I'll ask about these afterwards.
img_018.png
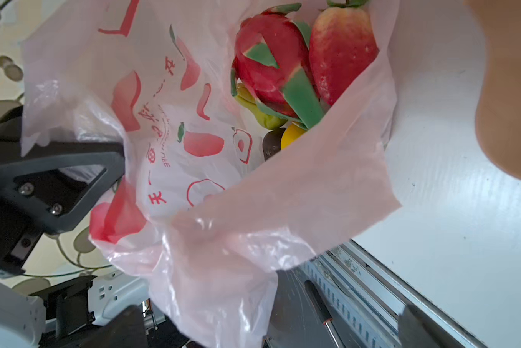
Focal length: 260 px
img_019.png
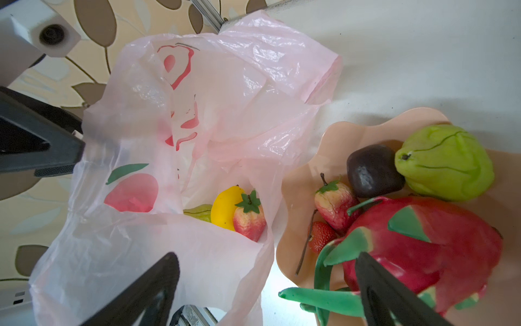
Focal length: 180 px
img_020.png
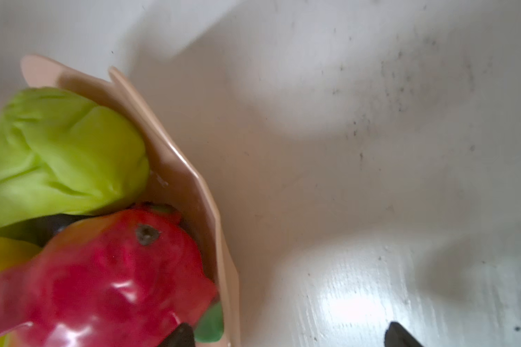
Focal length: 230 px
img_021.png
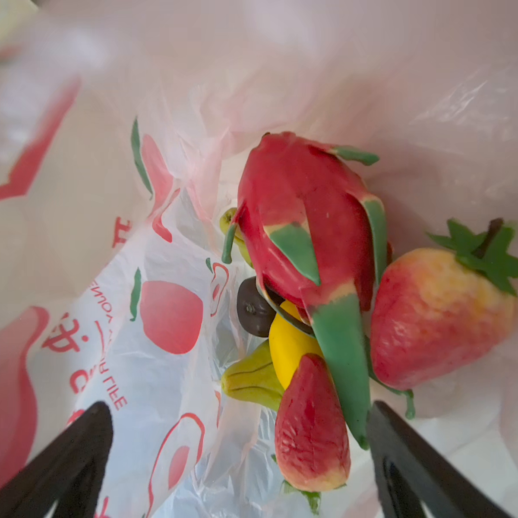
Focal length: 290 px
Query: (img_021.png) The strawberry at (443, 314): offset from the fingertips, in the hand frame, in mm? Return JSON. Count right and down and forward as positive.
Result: {"right_mm": 92, "down_mm": -8, "forward_mm": 39}
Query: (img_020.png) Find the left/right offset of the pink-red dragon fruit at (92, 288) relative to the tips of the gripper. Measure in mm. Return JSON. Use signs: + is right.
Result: {"right_mm": -79}
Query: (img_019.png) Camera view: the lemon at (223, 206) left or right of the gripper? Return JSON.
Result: {"estimate": "left"}
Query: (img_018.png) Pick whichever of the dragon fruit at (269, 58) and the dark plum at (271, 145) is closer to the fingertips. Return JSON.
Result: {"estimate": "dragon fruit"}
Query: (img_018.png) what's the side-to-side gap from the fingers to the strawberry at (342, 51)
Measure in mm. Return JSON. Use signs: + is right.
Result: {"right_mm": 61}
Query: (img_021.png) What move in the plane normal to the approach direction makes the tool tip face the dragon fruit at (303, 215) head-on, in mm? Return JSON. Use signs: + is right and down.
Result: {"right_mm": 40, "down_mm": -31}
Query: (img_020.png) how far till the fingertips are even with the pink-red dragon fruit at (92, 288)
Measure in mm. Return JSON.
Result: {"estimate_mm": 10}
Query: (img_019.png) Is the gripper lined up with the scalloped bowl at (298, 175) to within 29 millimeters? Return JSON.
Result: {"estimate": false}
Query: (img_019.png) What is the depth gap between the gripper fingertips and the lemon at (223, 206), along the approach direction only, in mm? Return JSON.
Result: {"estimate_mm": 187}
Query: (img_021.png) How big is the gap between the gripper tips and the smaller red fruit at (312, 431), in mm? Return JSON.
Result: {"estimate_mm": 96}
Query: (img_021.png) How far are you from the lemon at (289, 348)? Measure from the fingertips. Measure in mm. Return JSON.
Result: {"estimate_mm": 141}
